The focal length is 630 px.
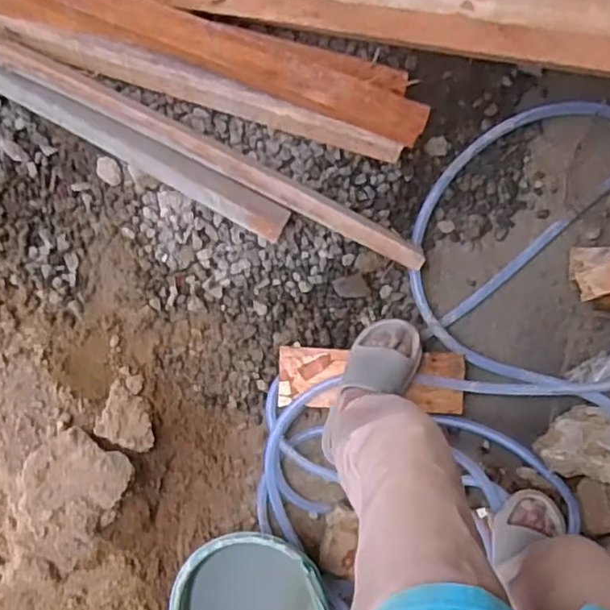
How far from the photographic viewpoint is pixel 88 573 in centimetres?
105.9

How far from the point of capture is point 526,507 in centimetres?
104.1

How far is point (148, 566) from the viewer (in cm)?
112.7

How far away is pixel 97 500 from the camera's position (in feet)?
3.401

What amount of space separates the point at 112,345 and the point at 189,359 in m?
0.140

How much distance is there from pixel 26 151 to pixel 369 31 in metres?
0.607

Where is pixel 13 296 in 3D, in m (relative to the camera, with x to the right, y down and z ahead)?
(-0.502, -0.012, 1.081)

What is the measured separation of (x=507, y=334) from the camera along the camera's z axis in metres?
1.159

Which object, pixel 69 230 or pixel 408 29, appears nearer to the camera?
pixel 408 29

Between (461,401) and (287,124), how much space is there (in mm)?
562

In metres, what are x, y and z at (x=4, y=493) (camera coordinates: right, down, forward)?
(-0.509, 0.320, 1.025)

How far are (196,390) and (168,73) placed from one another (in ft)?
1.767

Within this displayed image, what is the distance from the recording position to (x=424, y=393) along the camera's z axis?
113.6 centimetres

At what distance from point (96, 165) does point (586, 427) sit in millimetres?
957

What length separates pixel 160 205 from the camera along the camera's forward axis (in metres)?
1.130

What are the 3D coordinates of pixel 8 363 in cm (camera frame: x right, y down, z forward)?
(-50.3, 10.3, 105.3)

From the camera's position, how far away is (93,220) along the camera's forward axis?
113.0cm

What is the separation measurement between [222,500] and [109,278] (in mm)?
474

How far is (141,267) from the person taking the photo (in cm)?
113.4

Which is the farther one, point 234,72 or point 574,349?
point 574,349
